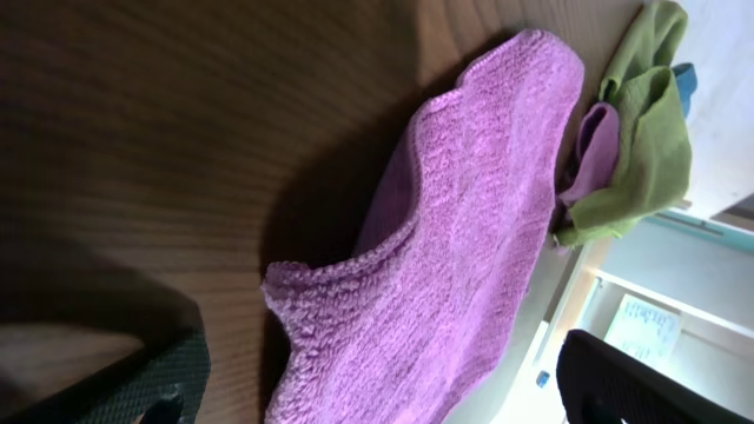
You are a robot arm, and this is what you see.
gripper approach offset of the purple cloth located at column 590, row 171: 31.8 centimetres
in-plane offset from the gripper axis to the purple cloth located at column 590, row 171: 22.7 centimetres to the right / 6.8 centimetres down
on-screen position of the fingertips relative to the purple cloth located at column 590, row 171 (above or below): below
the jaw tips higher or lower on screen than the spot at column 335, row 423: higher
